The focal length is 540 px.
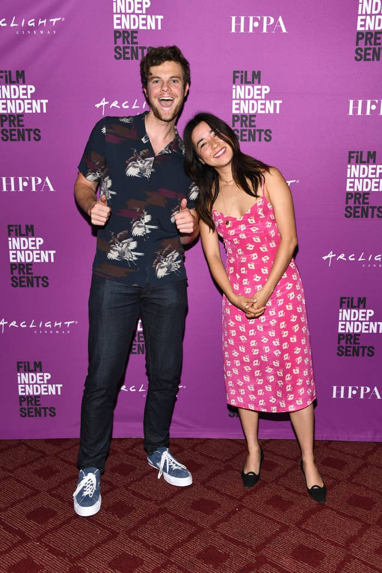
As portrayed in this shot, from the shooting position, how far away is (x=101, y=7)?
2656 millimetres

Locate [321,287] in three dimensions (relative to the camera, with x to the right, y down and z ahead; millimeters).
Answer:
(713, 7, 2941)

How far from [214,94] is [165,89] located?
1.78 ft

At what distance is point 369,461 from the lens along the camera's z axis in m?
2.84

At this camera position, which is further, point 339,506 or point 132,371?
point 132,371

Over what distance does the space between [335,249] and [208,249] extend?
80 centimetres

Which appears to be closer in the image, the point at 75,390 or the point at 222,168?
the point at 222,168

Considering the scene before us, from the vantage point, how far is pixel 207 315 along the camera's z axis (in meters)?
3.02

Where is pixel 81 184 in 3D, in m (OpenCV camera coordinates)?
(-0.50, -0.46, 2.44)

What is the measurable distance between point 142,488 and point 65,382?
800mm

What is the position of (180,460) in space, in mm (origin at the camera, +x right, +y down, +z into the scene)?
(-54, 931, 2881)

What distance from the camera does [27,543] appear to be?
7.23 feet

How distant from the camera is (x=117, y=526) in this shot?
231 cm

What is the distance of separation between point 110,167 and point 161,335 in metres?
0.79

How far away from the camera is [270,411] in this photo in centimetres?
252

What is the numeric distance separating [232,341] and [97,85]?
1.46 metres

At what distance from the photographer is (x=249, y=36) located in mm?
2674

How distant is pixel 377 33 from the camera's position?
266cm

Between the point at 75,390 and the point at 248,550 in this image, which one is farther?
the point at 75,390

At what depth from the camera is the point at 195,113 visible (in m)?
2.77

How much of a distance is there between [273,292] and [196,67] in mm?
1220
